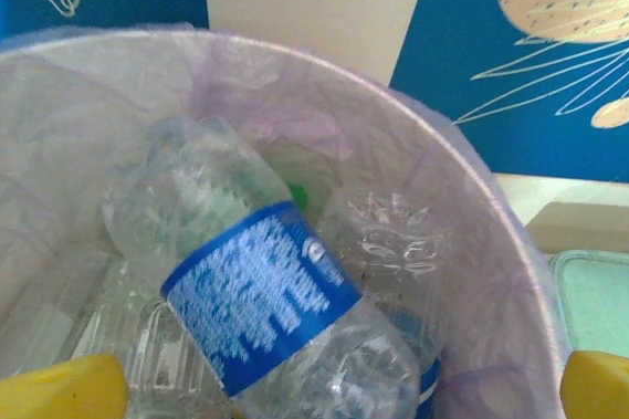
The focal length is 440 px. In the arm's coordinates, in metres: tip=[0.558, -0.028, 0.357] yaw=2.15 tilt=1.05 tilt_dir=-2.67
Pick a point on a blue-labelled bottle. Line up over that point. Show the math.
Blue-labelled bottle: at (308, 358)
Going straight down, the gripper lands at: (318, 410)
Offset right in the image ≈ -0.003 m
Offset up in the image ≈ 0.013 m
Image right, in the arm's axes = (cos(yaw), sin(yaw)) = (cos(2.15), sin(2.15)) = (-0.547, 0.837)
Image up, in the arm's axes = (-sin(yaw), cos(yaw)) = (-0.837, -0.547)
Move = offset right × image right + offset up × image up = -0.003 × (-0.547, 0.837) + 0.013 × (-0.837, -0.547) = (-0.009, -0.010) m
Target = tip + move = (0.558, -0.028) + (-0.009, -0.010) = (0.549, -0.038) m
Distance to move = √((-0.009)² + (-0.010)²) = 0.013 m
Already lined up (within 0.02 m)? 0.013 < 0.02, so yes
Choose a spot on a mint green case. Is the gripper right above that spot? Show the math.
Mint green case: at (624, 302)
Going straight down, the gripper lands at: (318, 410)
Offset right in the image ≈ 0.307 m
Offset up in the image ≈ 0.130 m
Image right, in the arm's axes = (cos(yaw), sin(yaw)) = (cos(2.15), sin(2.15)) = (-0.547, 0.837)
Image up, in the arm's axes = (-sin(yaw), cos(yaw)) = (-0.837, -0.547)
Move = offset right × image right + offset up × image up = 0.307 × (-0.547, 0.837) + 0.130 × (-0.837, -0.547) = (-0.277, 0.186) m
Target = tip + move = (0.558, -0.028) + (-0.277, 0.186) = (0.281, 0.158) m
Distance to move = √((-0.277)² + 0.186²) = 0.334 m
Lined up (within 0.02 m)? 0.334 ≥ 0.02, so no
